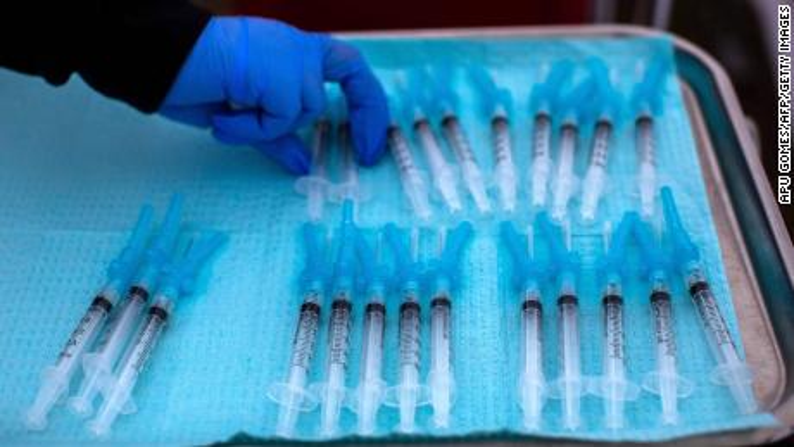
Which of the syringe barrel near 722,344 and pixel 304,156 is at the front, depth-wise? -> The syringe barrel near 722,344.
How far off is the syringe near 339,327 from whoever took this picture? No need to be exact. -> Roughly 73 centimeters.
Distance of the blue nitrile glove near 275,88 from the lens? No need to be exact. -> Roughly 79 centimeters.
